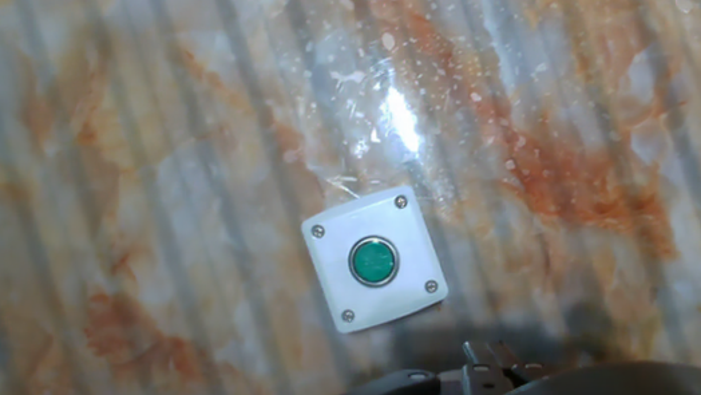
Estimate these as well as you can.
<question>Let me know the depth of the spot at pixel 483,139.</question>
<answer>0.421m.</answer>
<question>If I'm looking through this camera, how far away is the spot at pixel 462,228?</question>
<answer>0.422m.</answer>
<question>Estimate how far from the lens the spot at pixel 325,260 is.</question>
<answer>0.349m.</answer>
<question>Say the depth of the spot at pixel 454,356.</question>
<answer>0.419m.</answer>
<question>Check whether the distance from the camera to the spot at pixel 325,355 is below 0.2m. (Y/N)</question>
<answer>N.</answer>
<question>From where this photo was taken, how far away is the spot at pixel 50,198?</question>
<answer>0.440m.</answer>
